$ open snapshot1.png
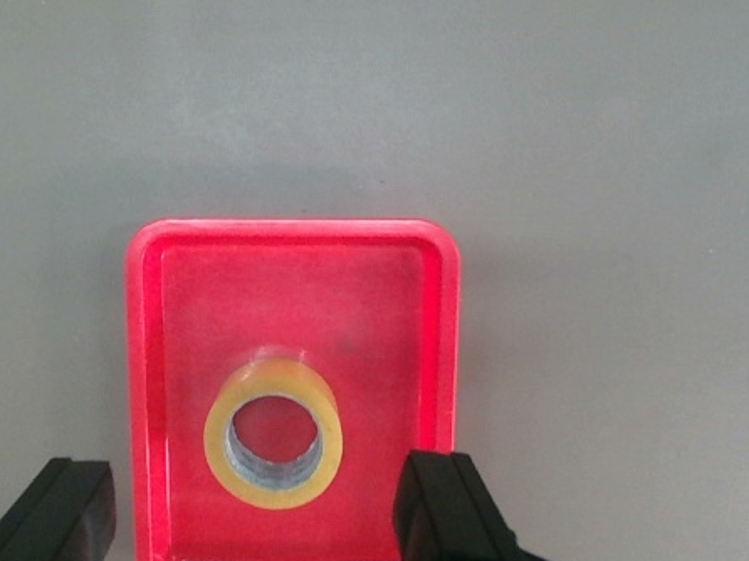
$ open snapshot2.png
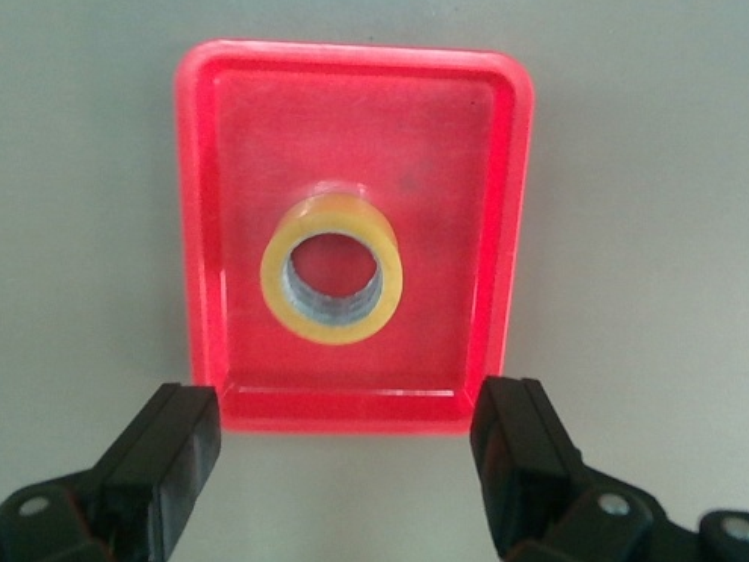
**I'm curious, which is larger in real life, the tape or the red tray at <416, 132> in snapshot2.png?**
The red tray.

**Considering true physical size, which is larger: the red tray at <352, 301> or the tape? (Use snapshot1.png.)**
The red tray.

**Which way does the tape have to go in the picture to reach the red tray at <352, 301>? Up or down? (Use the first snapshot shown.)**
Up.

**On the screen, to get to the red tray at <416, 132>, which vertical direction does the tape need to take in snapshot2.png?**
Up.

